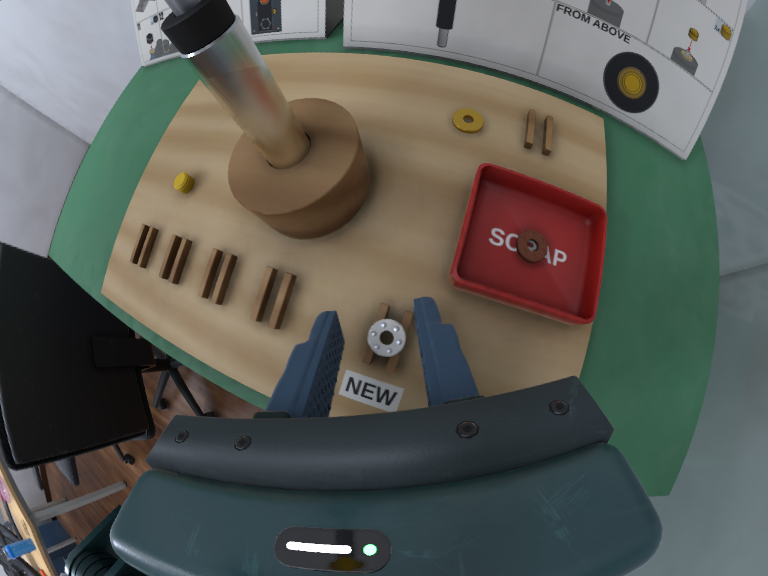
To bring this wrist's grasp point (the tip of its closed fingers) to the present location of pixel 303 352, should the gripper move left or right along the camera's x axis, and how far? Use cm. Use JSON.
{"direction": "left", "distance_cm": 2.9}

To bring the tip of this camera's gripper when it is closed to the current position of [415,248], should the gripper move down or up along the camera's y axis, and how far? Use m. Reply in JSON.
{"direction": "up", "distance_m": 0.044}

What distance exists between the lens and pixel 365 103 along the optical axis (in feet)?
0.728

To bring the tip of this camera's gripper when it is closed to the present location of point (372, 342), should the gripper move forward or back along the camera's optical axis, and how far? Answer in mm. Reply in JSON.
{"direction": "forward", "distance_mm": 26}

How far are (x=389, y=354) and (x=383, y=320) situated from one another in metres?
0.021

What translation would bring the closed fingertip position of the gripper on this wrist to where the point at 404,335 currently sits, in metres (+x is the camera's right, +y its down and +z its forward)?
(0.015, 0.011, 0.025)

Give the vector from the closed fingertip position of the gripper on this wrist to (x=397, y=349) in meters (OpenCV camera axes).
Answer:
(0.011, 0.020, 0.024)

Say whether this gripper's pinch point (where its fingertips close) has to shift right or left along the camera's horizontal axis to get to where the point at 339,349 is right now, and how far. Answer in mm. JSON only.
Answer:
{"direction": "left", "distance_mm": 18}

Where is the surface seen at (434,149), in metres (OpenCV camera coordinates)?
(0.038, -0.106, 0.208)

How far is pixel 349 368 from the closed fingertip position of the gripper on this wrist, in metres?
0.057

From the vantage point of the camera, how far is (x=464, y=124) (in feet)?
0.673

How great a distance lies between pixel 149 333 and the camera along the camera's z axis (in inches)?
9.16

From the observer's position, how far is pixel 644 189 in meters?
0.203

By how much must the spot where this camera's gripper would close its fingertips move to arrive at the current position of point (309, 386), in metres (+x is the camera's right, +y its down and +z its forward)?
(-0.022, 0.016, -0.056)

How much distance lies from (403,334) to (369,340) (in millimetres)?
21

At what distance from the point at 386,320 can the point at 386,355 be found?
21 millimetres

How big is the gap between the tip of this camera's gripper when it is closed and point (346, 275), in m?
0.059

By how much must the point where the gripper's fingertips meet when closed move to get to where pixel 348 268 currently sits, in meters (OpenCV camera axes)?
(-0.021, -0.030, 0.049)

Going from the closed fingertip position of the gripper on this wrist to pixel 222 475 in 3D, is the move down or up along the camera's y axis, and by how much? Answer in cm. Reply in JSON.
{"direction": "down", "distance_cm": 2.3}

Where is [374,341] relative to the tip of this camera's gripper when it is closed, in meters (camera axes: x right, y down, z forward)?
(-0.003, 0.015, 0.026)
